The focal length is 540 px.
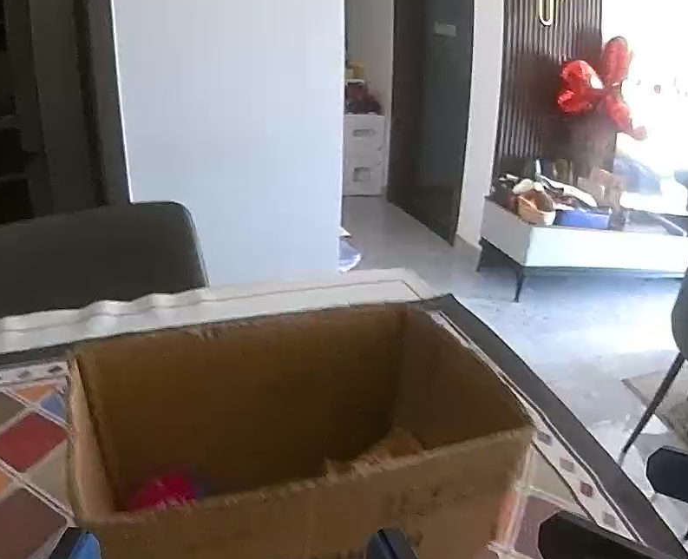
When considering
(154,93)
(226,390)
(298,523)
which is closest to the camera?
(298,523)

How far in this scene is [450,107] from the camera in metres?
3.131

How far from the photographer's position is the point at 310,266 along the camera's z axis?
5.312ft

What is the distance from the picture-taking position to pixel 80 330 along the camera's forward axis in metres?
0.591

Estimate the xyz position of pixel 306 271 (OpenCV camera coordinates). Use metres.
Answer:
(-0.112, -0.025, 1.620)

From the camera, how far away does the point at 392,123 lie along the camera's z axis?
11.668 feet

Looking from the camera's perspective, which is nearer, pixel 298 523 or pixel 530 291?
pixel 298 523

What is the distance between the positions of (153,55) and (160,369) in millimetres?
1146

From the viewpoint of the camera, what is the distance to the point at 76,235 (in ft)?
2.178

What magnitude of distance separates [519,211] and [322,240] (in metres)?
1.168

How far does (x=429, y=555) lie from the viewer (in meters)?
0.269

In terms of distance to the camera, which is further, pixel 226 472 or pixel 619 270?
pixel 619 270

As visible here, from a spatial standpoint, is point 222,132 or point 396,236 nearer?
point 222,132

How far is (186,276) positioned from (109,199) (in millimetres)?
739

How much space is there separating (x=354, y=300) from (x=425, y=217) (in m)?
2.818

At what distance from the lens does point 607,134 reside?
8.176 ft

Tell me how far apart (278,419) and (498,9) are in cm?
254.6

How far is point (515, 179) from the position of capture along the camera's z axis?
8.077 feet

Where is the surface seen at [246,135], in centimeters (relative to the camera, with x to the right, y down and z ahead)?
(-24.4, -39.3, 138.9)

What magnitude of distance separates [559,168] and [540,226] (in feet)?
1.604

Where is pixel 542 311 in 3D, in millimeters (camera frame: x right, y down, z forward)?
(946, 109, 2415)

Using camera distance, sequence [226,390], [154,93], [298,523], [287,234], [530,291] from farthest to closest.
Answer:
[530,291] → [287,234] → [154,93] → [226,390] → [298,523]

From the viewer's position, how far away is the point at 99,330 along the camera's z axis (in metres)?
0.591
